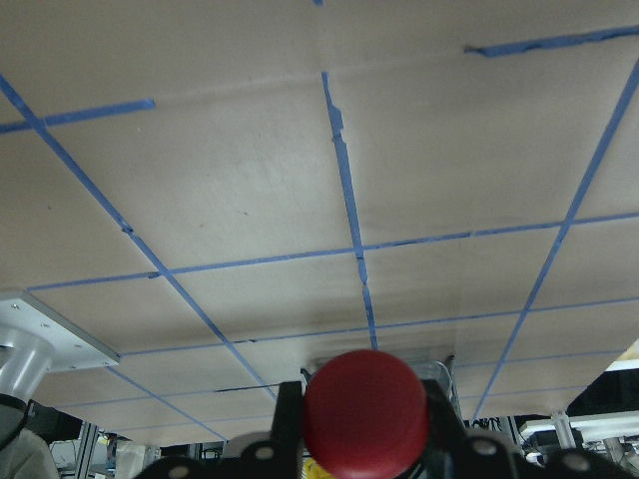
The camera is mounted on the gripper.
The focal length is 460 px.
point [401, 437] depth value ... 5 inches.
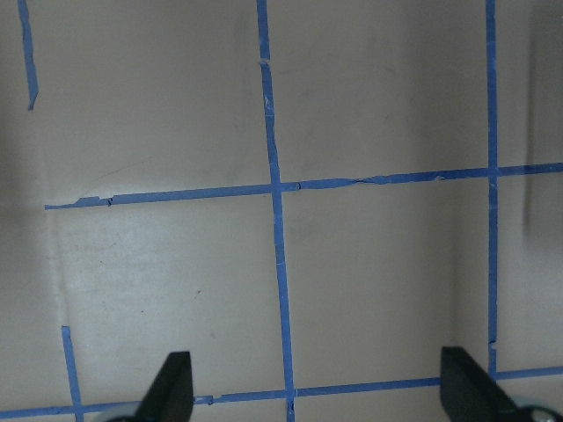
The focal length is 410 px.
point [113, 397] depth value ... 18 inches.
